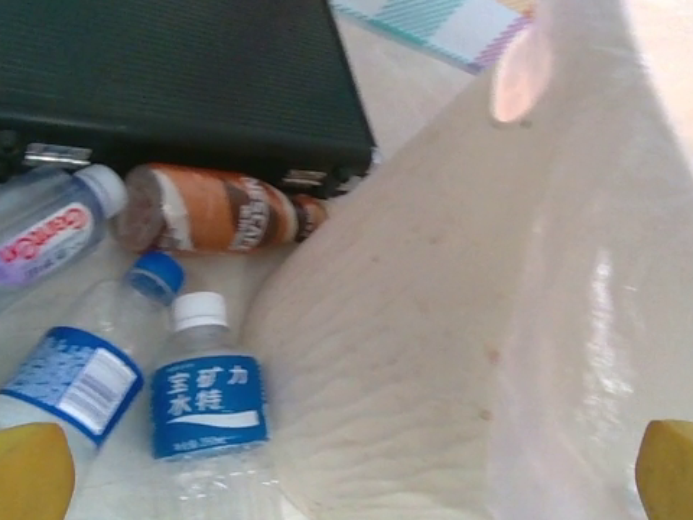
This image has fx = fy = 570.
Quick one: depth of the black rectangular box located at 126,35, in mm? 345mm
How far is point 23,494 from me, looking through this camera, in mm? 82mm
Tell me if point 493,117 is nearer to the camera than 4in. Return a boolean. false
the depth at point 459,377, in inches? 8.2in
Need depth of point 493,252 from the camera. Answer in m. 0.189m
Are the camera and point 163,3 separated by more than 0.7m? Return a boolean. false
